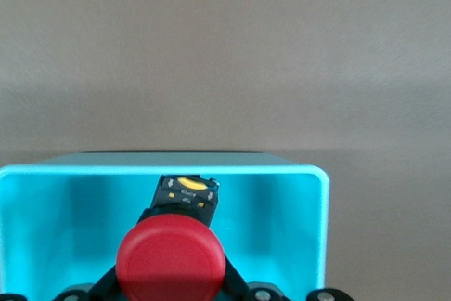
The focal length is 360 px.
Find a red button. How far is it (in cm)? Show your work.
Pixel: (170, 265)
Endpoints: (116, 265), (225, 265)
Size in pixels = 225 - 116 = 109 px
True size: about 3.7 cm
Depth = focal length * true size / size in pixels = 360 * 3.7 / 109 = 12.2 cm
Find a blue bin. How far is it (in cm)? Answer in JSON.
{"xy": [67, 210], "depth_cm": 22.5}
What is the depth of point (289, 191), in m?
0.197
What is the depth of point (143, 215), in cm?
14.2
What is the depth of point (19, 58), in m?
0.217
